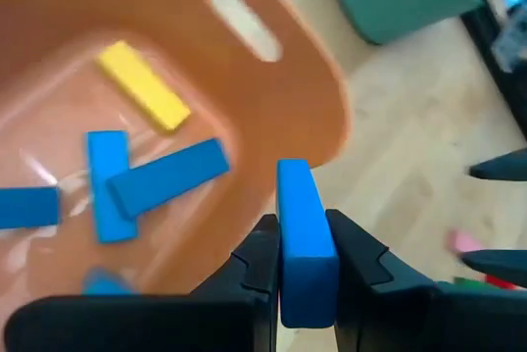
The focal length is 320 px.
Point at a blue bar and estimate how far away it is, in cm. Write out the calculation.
Position in the image: (9, 208)
Opposite edges: (2, 188), (3, 228)
Span in the image = √((3 - 2)² + (228 - 188)²) = 40 px
Real span ≈ 2.4 cm
Depth = focal length · real span / span in the image = 320 · 2.4 / 40 = 19.2 cm
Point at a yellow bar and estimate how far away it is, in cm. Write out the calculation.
Position in the image: (121, 62)
Opposite edges: (108, 48), (179, 123)
Span in the image = √((179 - 108)² + (123 - 48)²) = 103 px
Real span ≈ 7.2 cm
Depth = focal length · real span / span in the image = 320 · 7.2 / 103 = 22.4 cm
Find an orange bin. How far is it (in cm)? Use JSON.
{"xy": [32, 95], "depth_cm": 20.8}
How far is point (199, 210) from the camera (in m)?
0.254
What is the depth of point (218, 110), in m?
0.268
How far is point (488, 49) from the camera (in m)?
0.519
